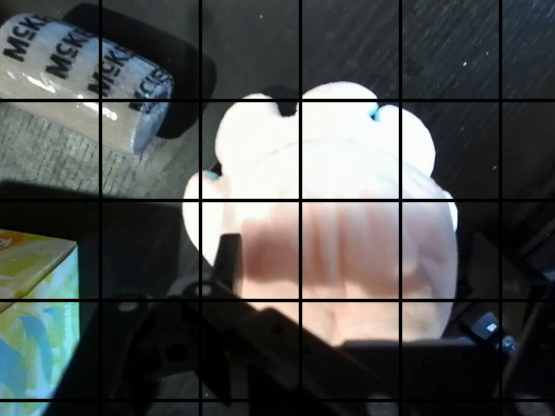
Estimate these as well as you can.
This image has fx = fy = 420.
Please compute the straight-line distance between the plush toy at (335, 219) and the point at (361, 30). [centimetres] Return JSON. {"estimate_cm": 12.3}
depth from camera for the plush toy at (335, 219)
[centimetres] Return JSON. {"estimate_cm": 17.1}
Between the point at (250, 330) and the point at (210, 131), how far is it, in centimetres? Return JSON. {"estimate_cm": 18.7}
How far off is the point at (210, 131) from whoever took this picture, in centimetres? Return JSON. {"estimate_cm": 26.0}
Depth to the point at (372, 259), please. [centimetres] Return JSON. {"estimate_cm": 16.8}
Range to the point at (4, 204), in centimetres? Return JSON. {"estimate_cm": 28.9}
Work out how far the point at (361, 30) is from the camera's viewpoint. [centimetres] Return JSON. {"estimate_cm": 23.4}
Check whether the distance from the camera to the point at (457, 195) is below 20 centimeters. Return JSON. {"estimate": false}
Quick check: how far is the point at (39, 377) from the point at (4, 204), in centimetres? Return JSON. {"estimate_cm": 11.7}
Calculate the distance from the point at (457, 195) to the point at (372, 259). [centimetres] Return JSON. {"estimate_cm": 12.2}
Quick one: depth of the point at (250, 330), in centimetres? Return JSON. {"estimate_cm": 9.1}
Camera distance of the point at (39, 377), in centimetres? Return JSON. {"estimate_cm": 27.0}
